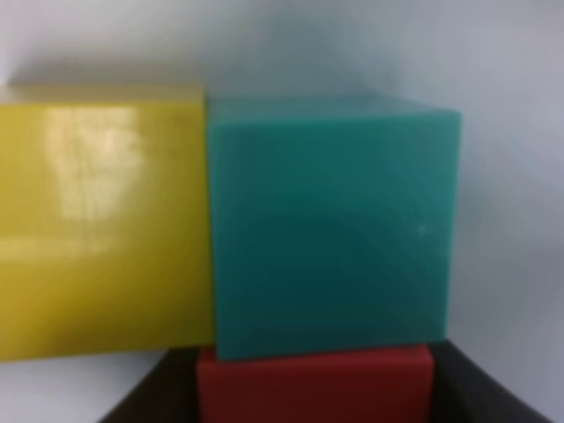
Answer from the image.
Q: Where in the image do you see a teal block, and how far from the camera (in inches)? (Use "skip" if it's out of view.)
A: [330, 226], 4 in
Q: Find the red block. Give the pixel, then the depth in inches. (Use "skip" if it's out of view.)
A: [314, 384], 4 in
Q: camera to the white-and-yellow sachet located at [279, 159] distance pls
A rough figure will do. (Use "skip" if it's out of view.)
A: skip
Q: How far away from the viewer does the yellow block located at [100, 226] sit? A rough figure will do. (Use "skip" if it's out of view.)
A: I'd say 3 in.
